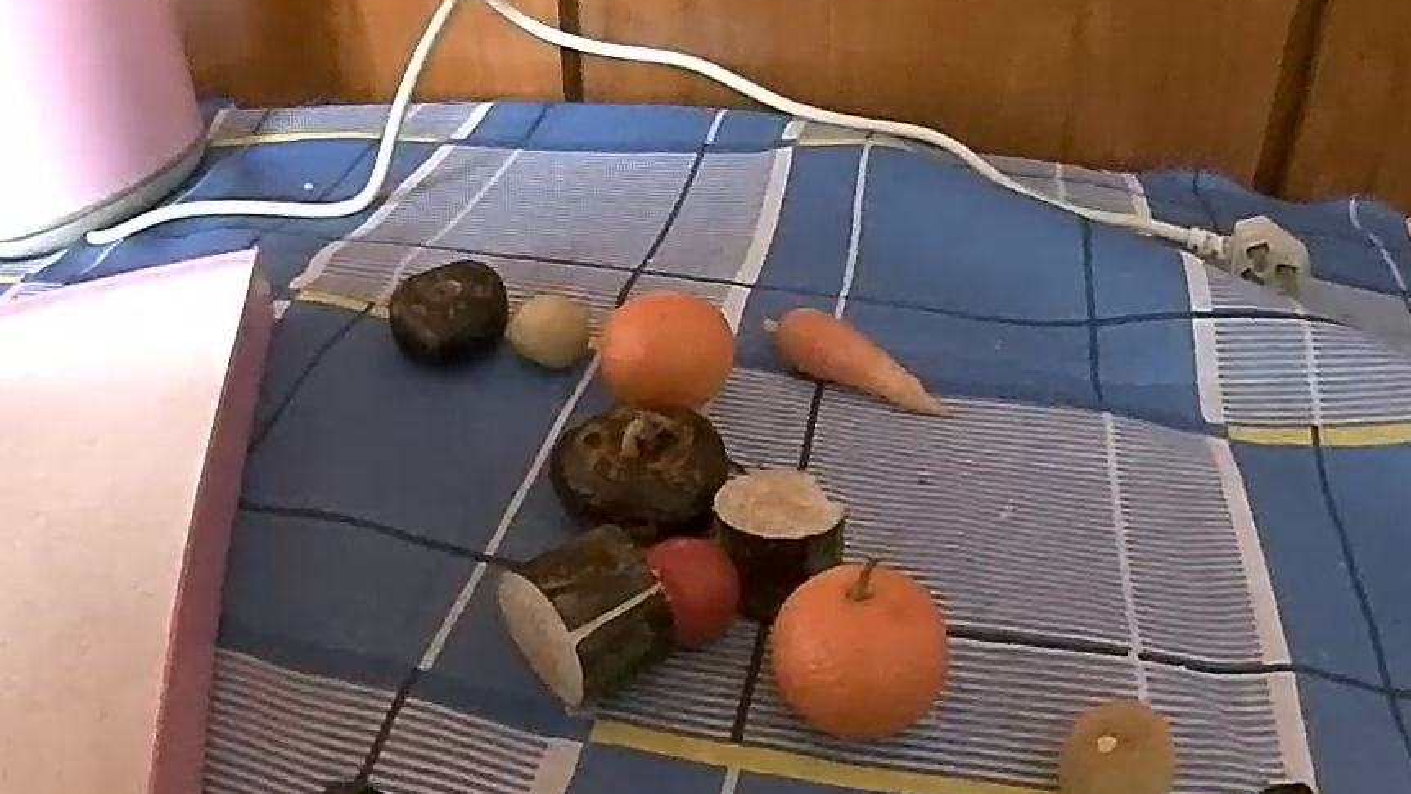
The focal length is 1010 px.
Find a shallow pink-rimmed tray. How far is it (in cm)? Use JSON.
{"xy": [226, 478], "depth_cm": 23.7}
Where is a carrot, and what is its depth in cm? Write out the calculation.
Position in the image: (852, 359)
Opposite edges: (770, 328), (925, 386)
Apparent size = √((925 − 770)² + (386 − 328)²) = 165 px
Physical size ≈ 5.3 cm
Distance from the camera = focal length × physical size ÷ apparent size = 1010 × 5.3 ÷ 165 = 32.4 cm
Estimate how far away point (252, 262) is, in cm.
30.4
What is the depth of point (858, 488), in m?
0.284
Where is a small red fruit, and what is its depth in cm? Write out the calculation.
Position in the image: (701, 585)
Opposite edges: (680, 537), (716, 639)
Apparent size = √((716 − 680)² + (639 − 537)²) = 108 px
Physical size ≈ 2.5 cm
Distance from the camera = focal length × physical size ÷ apparent size = 1010 × 2.5 ÷ 108 = 23.4 cm
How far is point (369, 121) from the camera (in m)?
0.468
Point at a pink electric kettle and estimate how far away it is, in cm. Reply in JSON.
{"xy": [46, 4], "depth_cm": 31.6}
